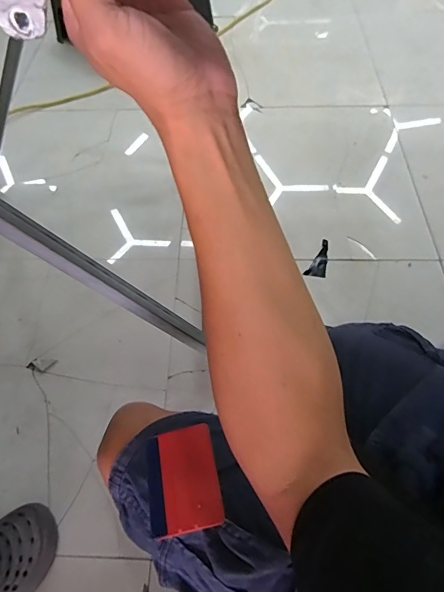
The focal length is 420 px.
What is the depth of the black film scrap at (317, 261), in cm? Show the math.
Edges: (326, 239), (305, 276)
Actual size ≈ 9.7 cm
Size in pixels = √((326 - 305)² + (276 - 239)²) = 43 px
Distance from the camera = focal length · actual size / size in pixels = 420 · 9.7 / 43 = 94.7 cm
